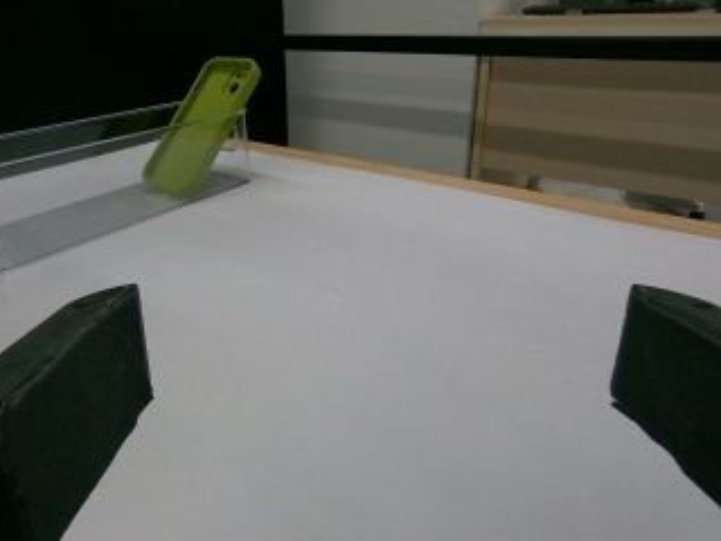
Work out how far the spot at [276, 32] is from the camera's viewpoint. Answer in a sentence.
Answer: The z-distance from the camera to the spot at [276, 32] is 1.468 meters.
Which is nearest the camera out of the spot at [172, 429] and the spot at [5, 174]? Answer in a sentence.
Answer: Between the spot at [172, 429] and the spot at [5, 174], the one more in the foreground is the spot at [172, 429].
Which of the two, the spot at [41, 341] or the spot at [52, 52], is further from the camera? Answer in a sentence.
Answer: Ranking the spot at [41, 341] and the spot at [52, 52] by depth, the farther comes out as the spot at [52, 52].
